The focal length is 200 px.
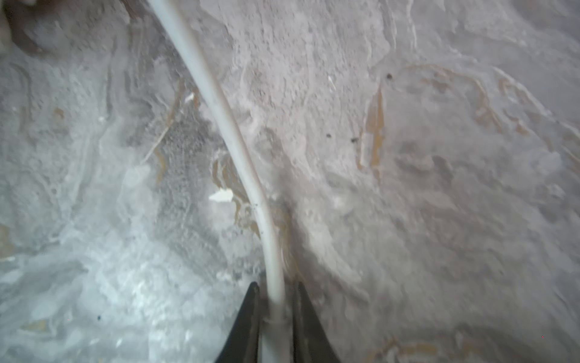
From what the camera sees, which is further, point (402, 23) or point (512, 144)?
point (402, 23)

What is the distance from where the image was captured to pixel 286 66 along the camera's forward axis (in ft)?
0.428

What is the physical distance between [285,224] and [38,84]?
0.178 m

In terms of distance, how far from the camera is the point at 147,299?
9.9cm

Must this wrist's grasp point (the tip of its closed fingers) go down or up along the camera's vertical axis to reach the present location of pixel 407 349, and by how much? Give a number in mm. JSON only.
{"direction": "down", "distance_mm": 22}

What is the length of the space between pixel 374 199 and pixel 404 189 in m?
0.018

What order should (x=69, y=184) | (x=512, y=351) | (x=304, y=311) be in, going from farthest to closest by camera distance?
(x=69, y=184)
(x=512, y=351)
(x=304, y=311)

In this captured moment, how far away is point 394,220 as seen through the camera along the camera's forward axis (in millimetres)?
106

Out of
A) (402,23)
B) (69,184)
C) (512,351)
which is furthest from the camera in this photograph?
(402,23)

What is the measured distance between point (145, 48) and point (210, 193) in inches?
4.14

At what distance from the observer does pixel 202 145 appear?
0.118 metres

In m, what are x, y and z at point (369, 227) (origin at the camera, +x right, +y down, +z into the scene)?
(0.048, 0.024, 0.106)

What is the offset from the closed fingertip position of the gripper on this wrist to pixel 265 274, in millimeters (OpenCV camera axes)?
(-7, -6, 6)

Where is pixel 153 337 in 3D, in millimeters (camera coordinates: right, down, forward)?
(-59, 70, 96)

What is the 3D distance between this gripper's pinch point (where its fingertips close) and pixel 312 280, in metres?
0.018

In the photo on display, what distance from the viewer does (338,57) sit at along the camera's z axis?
132mm

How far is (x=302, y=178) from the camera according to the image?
0.370 ft

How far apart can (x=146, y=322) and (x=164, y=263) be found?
25mm

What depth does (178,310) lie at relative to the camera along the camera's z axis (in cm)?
9.8

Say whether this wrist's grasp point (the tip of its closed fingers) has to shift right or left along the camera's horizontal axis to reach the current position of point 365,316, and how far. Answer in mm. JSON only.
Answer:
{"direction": "right", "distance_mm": 41}

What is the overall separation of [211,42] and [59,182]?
4.69 inches

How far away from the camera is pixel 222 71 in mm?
130

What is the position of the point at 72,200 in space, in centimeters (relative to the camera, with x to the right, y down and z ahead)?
(-11.3, 1.1, 11.2)

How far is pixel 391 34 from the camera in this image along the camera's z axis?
13.5 centimetres

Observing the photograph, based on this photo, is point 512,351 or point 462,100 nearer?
point 512,351

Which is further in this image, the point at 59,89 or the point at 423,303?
the point at 59,89

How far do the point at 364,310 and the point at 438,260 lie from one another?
0.146 feet
